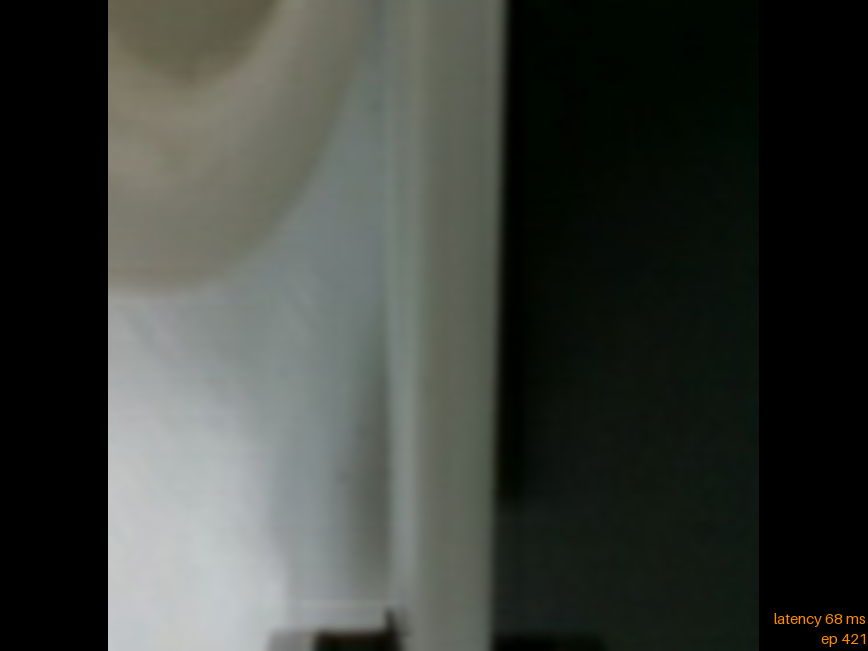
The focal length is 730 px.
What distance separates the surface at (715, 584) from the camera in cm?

14.3 centimeters

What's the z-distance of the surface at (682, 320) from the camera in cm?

13.0 centimeters

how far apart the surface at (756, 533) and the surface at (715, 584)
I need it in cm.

0.9 centimeters

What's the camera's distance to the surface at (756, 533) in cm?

14.2 centimeters

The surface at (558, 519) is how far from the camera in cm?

13.5 centimeters

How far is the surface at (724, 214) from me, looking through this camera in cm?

12.7 centimeters

